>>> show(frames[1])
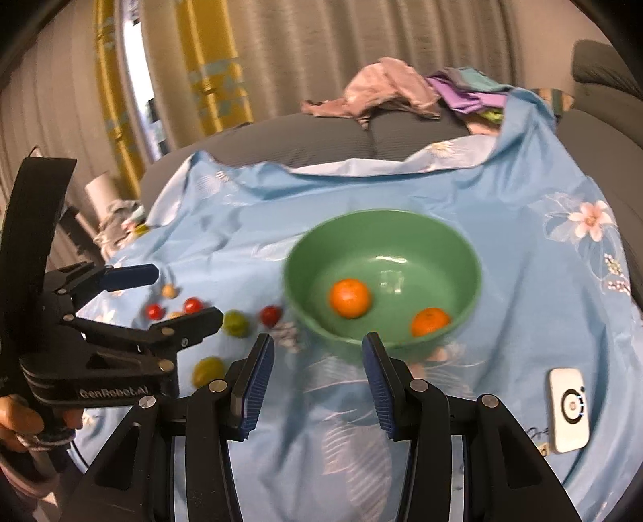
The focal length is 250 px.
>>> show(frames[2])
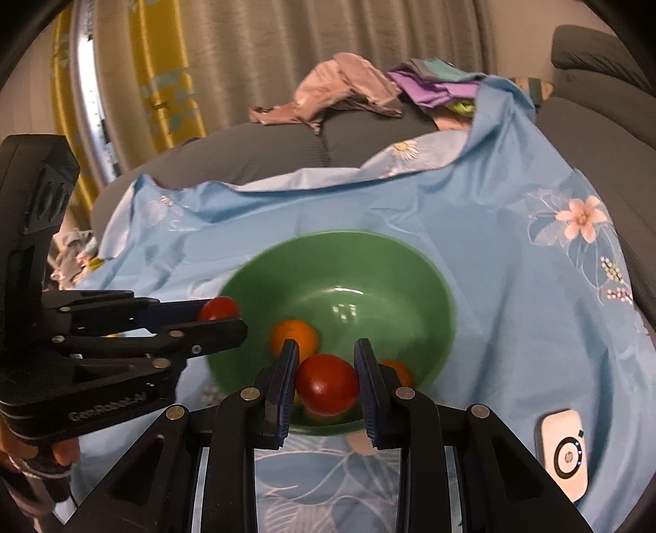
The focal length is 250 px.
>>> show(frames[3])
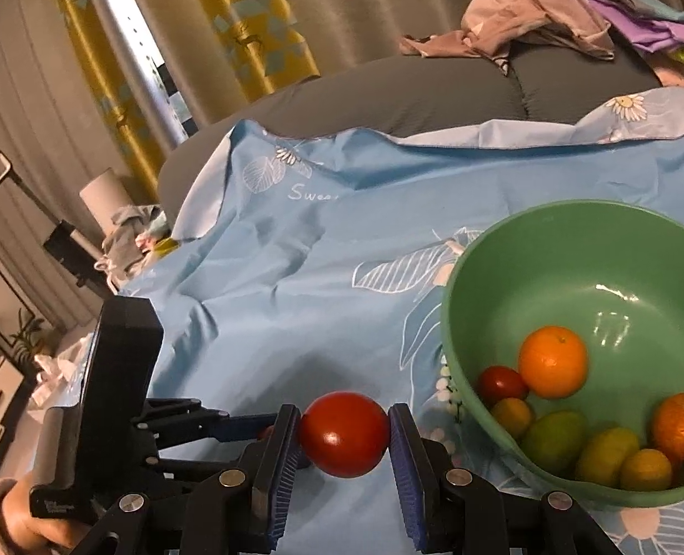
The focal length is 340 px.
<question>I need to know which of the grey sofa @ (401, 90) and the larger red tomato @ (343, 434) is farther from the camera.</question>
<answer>the grey sofa</answer>
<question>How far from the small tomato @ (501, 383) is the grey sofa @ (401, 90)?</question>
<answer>49.3cm</answer>
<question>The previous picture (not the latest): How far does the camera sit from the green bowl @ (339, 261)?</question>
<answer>28.0cm</answer>
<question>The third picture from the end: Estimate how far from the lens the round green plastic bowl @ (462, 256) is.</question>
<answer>24.9cm</answer>
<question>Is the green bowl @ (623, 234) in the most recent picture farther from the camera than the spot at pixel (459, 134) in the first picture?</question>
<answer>no</answer>
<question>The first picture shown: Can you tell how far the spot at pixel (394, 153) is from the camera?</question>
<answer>55.0cm</answer>
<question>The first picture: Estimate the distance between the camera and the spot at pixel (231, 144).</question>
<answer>59.1cm</answer>
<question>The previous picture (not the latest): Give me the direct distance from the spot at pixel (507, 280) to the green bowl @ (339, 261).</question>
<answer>22.3cm</answer>
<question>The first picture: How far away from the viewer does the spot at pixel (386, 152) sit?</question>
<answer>55.8cm</answer>
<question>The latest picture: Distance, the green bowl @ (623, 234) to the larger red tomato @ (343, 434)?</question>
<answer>23.7cm</answer>
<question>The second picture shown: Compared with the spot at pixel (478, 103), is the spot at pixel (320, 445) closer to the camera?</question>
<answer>yes</answer>
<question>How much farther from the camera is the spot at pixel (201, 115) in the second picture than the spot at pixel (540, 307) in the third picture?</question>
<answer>56.1cm</answer>
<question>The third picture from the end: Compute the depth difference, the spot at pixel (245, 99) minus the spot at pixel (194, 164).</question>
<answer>27.4cm</answer>
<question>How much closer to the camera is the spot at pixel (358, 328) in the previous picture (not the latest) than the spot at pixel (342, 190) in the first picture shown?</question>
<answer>30.5cm</answer>
